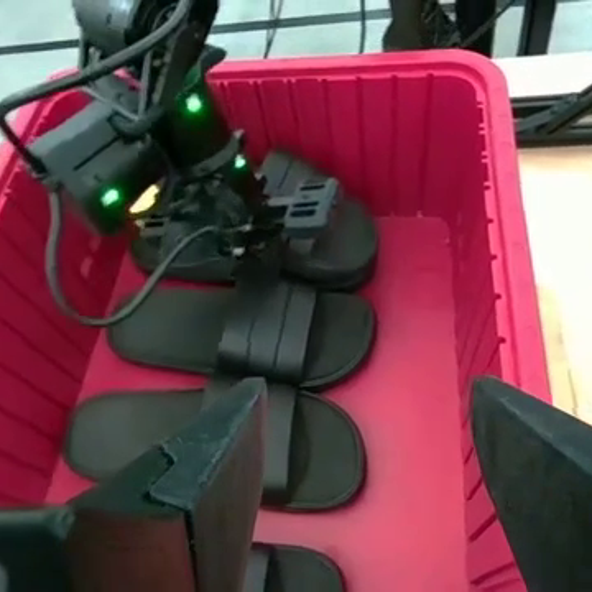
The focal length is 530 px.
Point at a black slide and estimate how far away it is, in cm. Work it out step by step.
Pixel: (273, 329)
Endpoints: (235, 375), (249, 279)
Size in the image = sqrt((249 - 235)^2 + (375 - 279)^2) = 97 px
Real size: about 9.4 cm
Distance from the camera = focal length * real size / size in the image = 530 * 9.4 / 97 = 51.4 cm
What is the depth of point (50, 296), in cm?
50.4
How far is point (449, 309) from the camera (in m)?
0.557
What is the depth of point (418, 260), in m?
0.594
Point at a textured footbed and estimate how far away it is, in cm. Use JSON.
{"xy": [124, 420], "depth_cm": 49.7}
